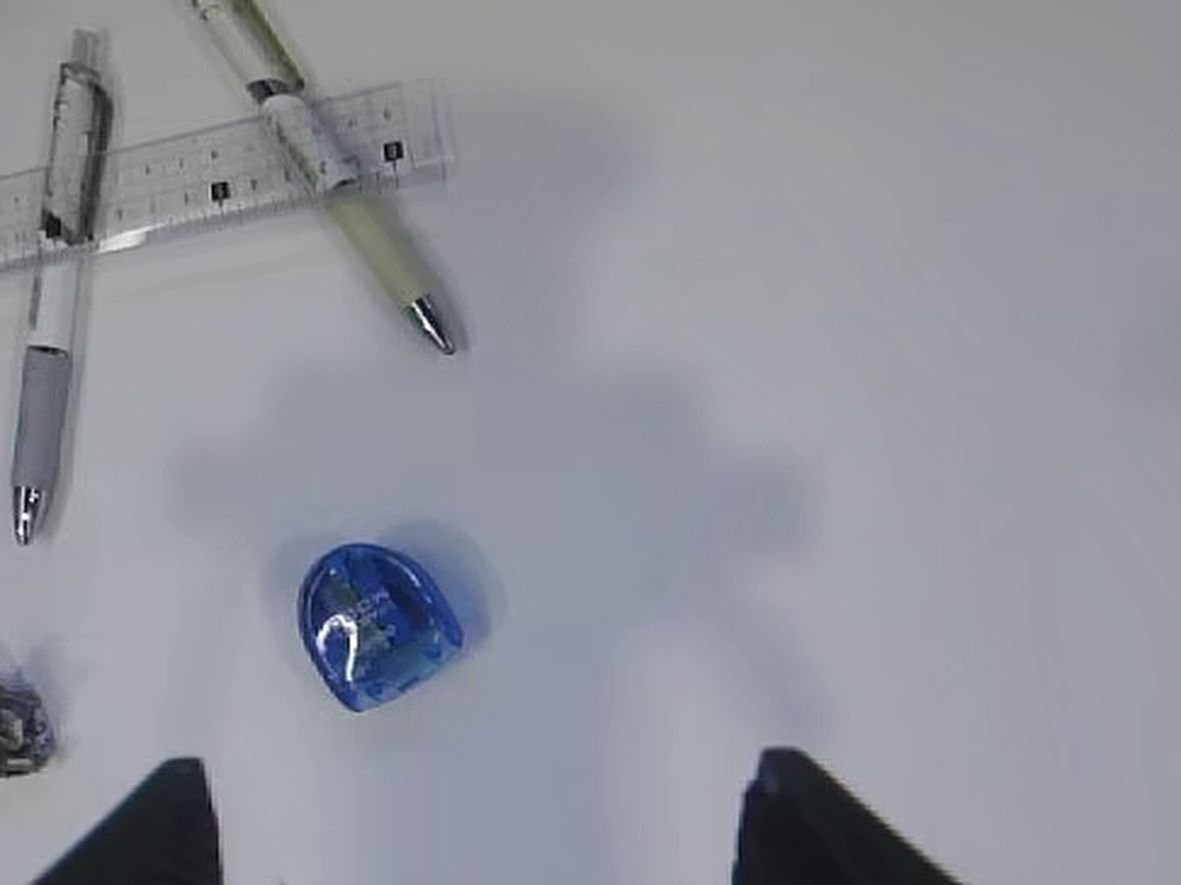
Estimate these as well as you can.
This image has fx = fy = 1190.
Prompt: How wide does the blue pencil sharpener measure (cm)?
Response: roughly 4 cm

